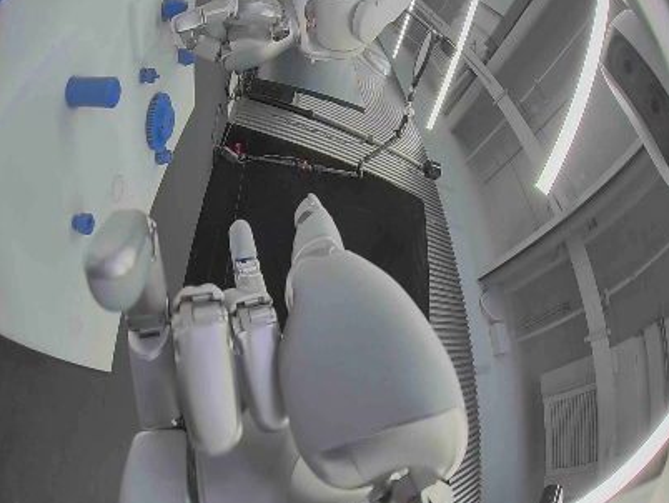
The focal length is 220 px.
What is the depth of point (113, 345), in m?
0.200
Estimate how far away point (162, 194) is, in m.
0.320
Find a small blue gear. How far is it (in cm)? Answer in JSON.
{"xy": [160, 115], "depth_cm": 21.9}
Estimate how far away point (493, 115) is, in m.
2.213
